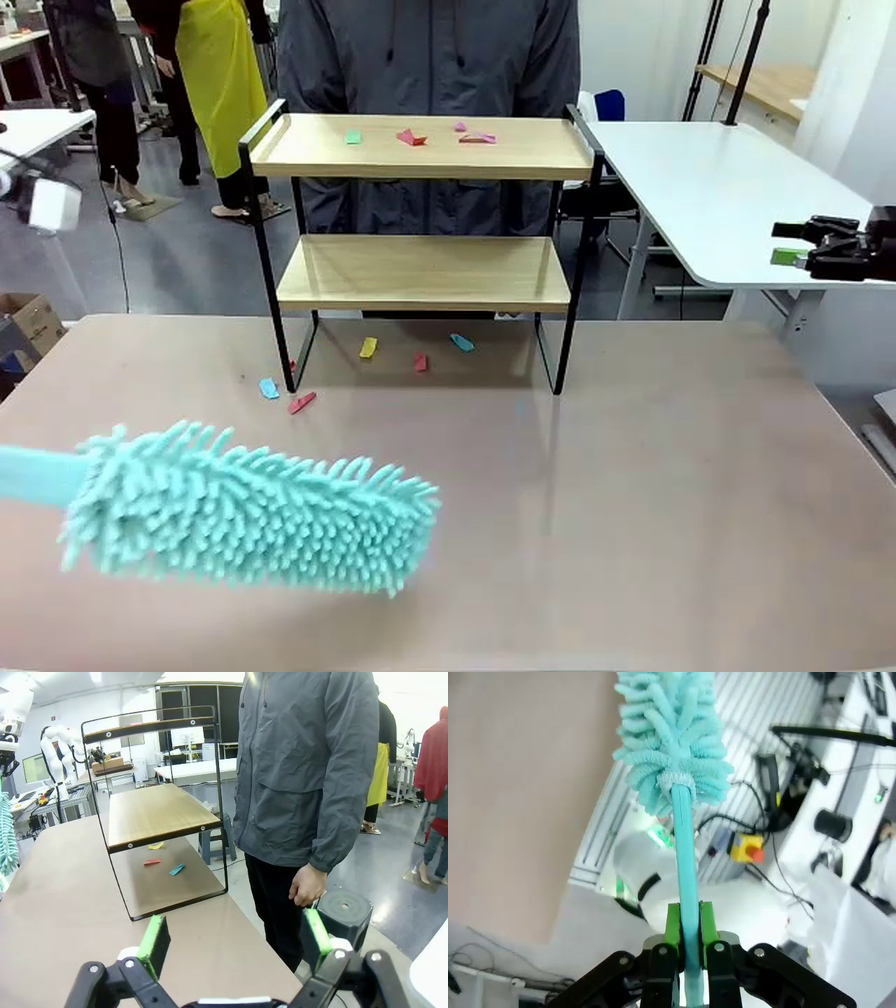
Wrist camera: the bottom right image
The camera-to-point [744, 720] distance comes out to 58.1 centimetres.
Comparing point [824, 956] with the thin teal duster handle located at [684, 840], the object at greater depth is point [824, 956].
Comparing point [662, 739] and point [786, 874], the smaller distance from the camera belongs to point [662, 739].
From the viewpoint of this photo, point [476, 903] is 36.2 centimetres away.
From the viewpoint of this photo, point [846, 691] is 57.6 centimetres away.
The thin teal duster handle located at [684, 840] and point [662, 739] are 5.6 centimetres apart.
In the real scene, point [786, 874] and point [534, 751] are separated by 68.1 centimetres, point to point.
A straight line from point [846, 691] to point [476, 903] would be 112.3 centimetres long.
